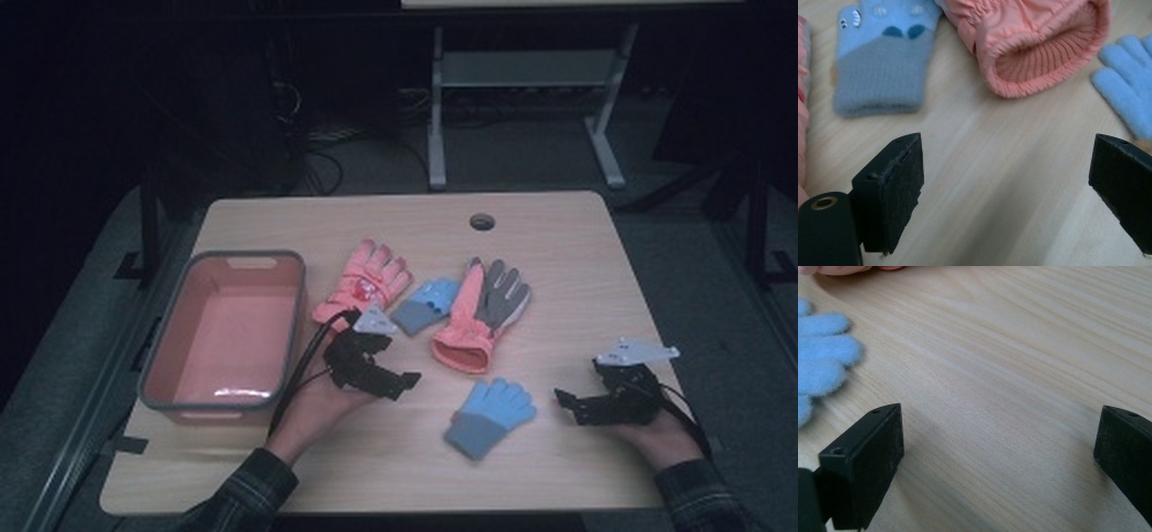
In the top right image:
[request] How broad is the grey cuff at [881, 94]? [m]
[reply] 0.054 m.
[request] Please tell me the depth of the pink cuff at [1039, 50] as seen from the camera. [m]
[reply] 0.150 m.
